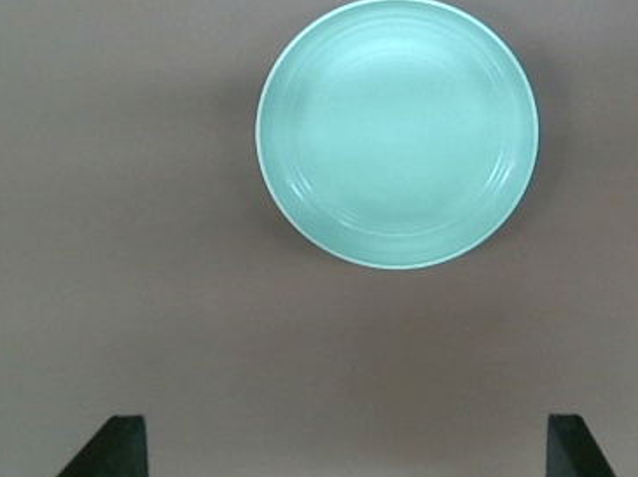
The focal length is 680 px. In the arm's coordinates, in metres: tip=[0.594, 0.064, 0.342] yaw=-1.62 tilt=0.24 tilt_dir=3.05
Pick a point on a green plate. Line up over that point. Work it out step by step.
Green plate: pixel (395, 135)
Where the gripper would land: (381, 106)
Offset right in the image: about 0.010 m
Offset up in the image: about -0.023 m
Image right, in the arm's axes = (cos(yaw), sin(yaw)) = (cos(-1.62), sin(-1.62)) = (-0.049, -0.999)
Image up, in the arm's axes = (-sin(yaw), cos(yaw)) = (0.999, -0.049)
Move = offset right * image right + offset up * image up = 0.010 * (-0.049, -0.999) + (-0.023) * (0.999, -0.049) = (-0.023, -0.009) m
Goal = tip + move = (0.594, 0.064) + (-0.023, -0.009) = (0.571, 0.055) m
Length of the move = sqrt((-0.023)^2 + (-0.009)^2) = 0.025 m
Lined up to begin with (within 0.02 m)? 0.025 >= 0.02, so no
